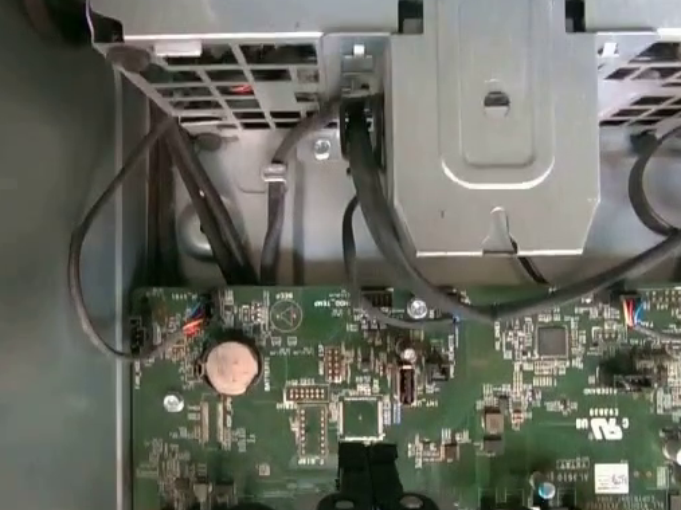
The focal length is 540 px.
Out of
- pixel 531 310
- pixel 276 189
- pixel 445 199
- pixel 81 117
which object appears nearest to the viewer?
pixel 445 199

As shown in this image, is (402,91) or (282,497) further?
(282,497)

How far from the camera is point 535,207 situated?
12.4 centimetres

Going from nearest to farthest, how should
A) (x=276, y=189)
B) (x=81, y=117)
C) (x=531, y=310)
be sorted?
(x=81, y=117), (x=531, y=310), (x=276, y=189)

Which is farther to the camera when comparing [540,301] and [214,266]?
[214,266]

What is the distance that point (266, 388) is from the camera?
0.205 meters

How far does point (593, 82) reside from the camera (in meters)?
0.126

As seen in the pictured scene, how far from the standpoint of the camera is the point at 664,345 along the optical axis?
0.670 feet

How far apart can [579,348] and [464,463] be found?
2.47 inches

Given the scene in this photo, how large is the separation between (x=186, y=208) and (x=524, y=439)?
163 millimetres

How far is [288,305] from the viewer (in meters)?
0.206

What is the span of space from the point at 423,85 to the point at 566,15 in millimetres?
41

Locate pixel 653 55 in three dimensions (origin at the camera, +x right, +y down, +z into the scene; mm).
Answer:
(84, -53, 142)

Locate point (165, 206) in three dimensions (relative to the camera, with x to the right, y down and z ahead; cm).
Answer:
(-7.2, -2.0, 22.1)

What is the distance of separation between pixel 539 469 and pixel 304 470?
0.090 meters

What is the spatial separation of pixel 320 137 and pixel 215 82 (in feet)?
0.205

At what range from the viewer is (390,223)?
0.449ft

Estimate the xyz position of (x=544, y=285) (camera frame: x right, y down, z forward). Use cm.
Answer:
(7.9, 1.2, 20.5)

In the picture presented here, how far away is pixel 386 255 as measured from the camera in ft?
0.472

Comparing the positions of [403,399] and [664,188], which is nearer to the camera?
[403,399]

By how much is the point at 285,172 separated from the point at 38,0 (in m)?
0.104

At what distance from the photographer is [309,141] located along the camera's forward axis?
21.7cm

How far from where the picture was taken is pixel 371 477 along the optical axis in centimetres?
13.0
